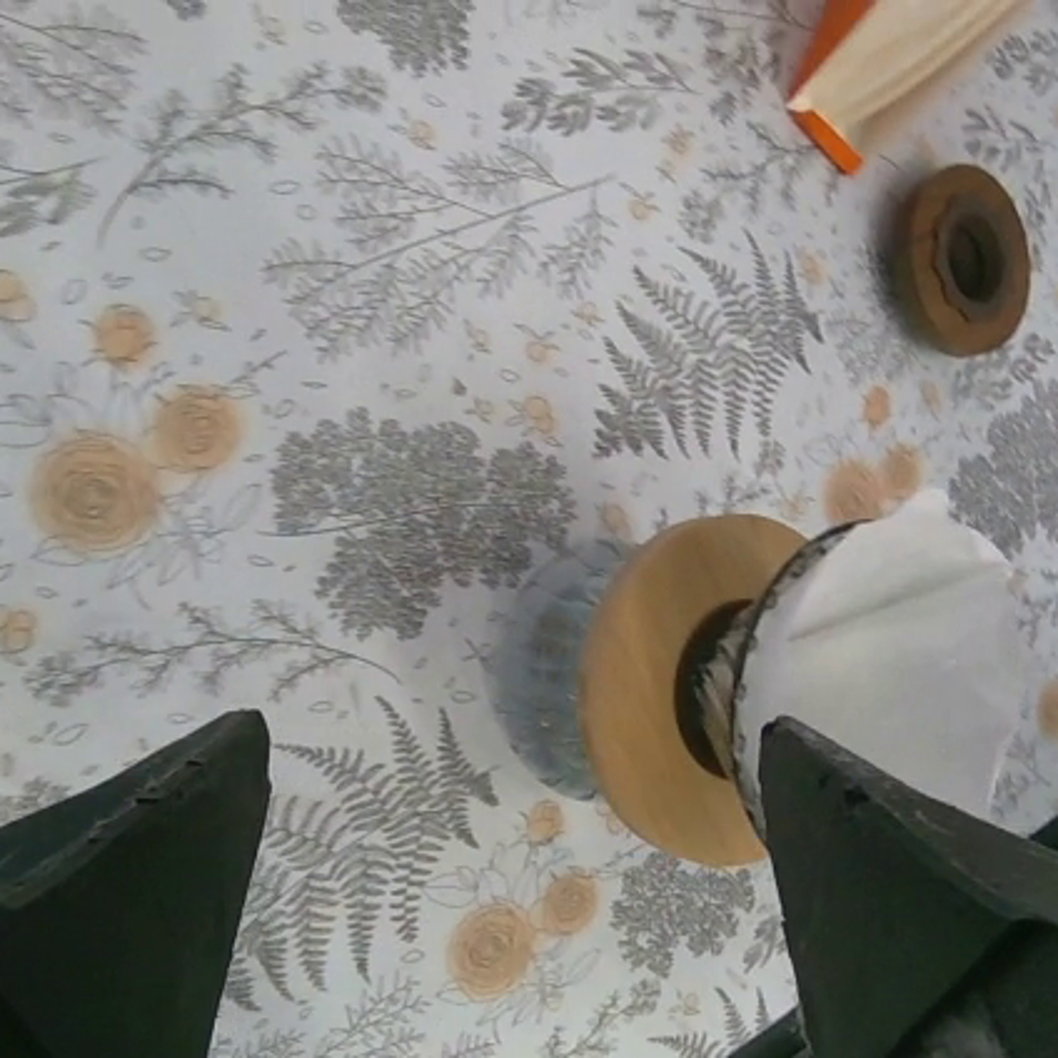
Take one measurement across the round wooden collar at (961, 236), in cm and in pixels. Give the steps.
True size ≈ 9.9 cm
Edge pixels: (961, 165), (961, 355)
Apparent size = 355 - 165 = 190 px
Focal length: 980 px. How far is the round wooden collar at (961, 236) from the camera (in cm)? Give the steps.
Depth = focal length * true size / apparent size = 980 * 9.9 / 190 = 51.1 cm
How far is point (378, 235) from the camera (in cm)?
37.5
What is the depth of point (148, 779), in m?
0.110
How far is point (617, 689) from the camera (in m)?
0.307
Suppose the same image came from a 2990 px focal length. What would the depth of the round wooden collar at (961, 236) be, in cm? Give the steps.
Depth = focal length * true size / apparent size = 2990 * 9.9 / 190 = 155.8 cm
